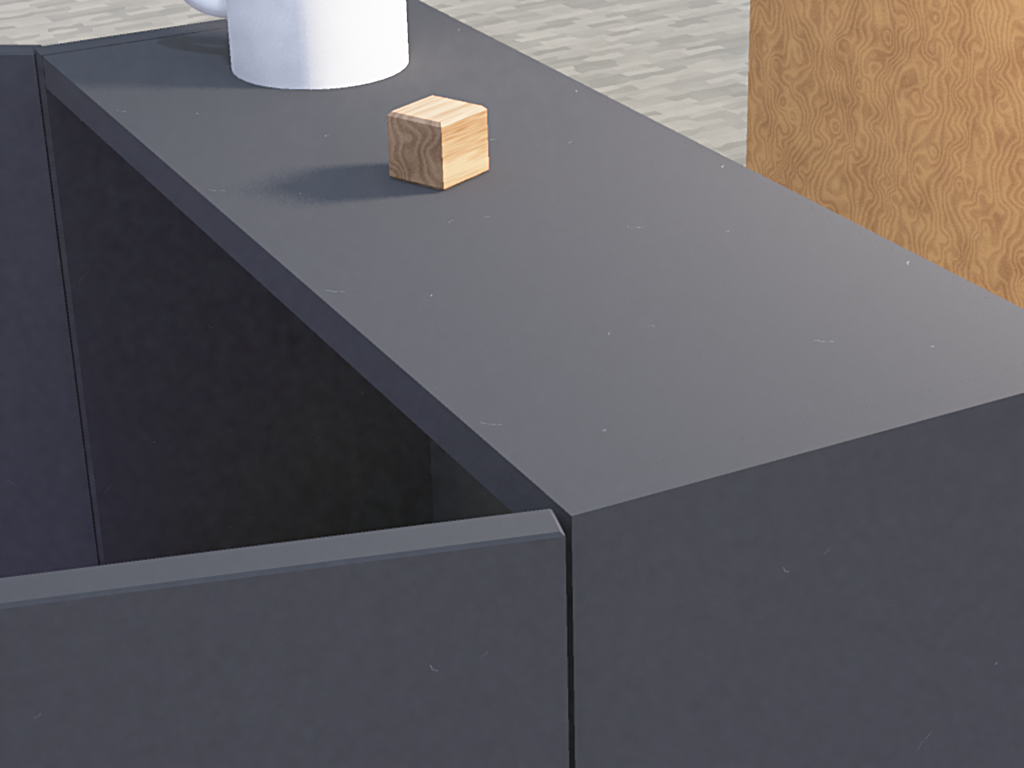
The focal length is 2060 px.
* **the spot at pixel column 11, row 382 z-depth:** 98.8 centimeters.
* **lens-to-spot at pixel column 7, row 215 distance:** 95.1 centimeters.
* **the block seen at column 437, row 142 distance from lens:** 73.0 centimeters.
